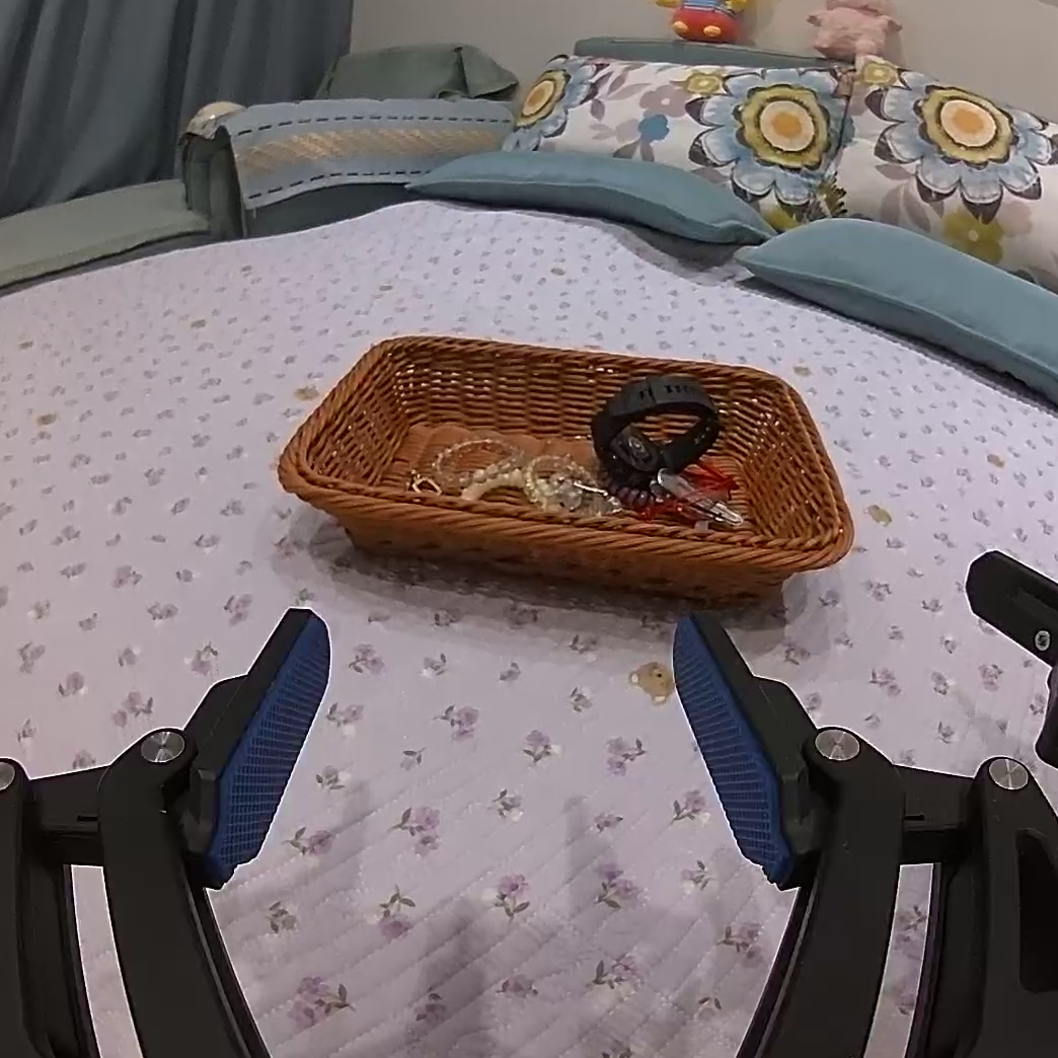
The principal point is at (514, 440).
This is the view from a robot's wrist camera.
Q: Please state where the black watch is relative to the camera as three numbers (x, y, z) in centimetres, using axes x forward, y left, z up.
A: (35.2, -7.0, 0.1)
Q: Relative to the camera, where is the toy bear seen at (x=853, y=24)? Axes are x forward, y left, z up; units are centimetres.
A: (85.2, -66.8, 82.7)
